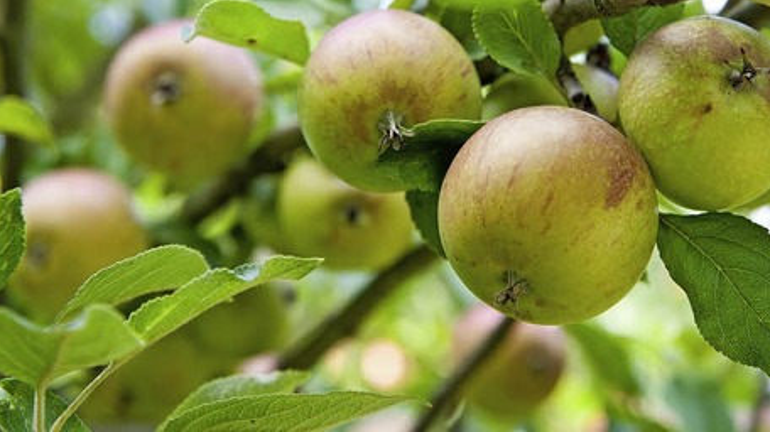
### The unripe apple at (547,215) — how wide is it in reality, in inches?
3 in

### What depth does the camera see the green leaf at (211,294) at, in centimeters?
59 cm

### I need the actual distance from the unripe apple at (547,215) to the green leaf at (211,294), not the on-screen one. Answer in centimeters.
11 cm

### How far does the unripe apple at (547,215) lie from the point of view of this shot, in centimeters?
58 cm

